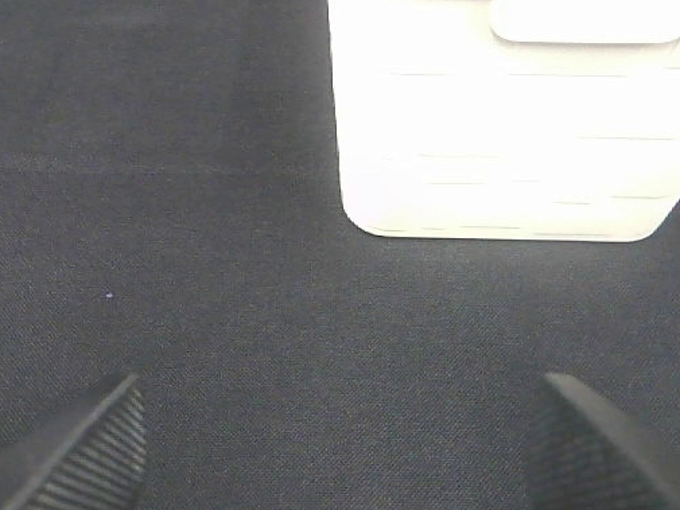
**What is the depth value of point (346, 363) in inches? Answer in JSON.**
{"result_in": 15.6}

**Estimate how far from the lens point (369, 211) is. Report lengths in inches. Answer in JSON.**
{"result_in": 17.0}

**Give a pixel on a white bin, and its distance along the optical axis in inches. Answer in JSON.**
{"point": [513, 136], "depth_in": 14.3}

